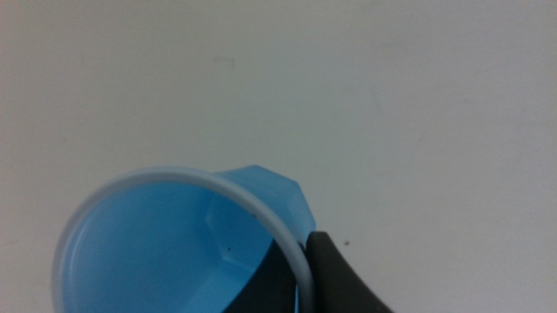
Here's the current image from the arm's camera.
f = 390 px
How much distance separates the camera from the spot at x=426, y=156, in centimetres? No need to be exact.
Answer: 26
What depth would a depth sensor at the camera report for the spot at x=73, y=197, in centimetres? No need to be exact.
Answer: 30
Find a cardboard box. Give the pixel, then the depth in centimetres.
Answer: Not in this picture.
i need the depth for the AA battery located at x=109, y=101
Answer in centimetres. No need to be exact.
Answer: No AA battery in view.
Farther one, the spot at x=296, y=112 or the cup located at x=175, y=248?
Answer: spot at x=296, y=112
